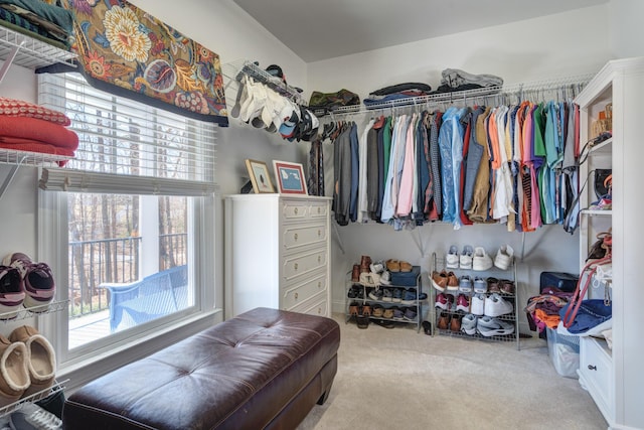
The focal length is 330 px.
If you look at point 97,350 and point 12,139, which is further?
point 97,350

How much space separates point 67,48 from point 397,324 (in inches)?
116

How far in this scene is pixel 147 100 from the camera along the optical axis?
63.5 inches

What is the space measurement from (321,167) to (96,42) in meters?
1.99

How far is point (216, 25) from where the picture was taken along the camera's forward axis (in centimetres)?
231

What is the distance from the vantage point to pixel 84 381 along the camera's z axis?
1.50 meters

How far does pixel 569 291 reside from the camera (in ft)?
7.88

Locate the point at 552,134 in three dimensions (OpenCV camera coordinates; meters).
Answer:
(1.56, -0.54, 2.25)

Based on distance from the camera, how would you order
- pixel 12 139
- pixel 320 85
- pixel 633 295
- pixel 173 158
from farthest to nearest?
pixel 320 85, pixel 173 158, pixel 633 295, pixel 12 139

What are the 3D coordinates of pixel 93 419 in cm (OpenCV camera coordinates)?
(-71, 63, 103)

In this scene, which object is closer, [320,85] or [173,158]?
[173,158]

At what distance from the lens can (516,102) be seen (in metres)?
2.83

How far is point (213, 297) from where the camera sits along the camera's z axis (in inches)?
89.4

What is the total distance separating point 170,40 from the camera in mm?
1764

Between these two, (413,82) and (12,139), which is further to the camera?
(413,82)

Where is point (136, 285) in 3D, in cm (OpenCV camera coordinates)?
(-102, 39, 184)

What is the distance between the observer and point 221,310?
7.61ft

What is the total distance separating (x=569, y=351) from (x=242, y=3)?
329 cm

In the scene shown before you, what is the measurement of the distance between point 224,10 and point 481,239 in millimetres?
2783

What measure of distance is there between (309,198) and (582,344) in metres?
1.97

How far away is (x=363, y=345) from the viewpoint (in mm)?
2611

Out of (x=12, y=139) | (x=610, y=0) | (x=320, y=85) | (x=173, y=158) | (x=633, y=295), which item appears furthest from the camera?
(x=320, y=85)

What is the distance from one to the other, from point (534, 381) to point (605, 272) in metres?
0.86
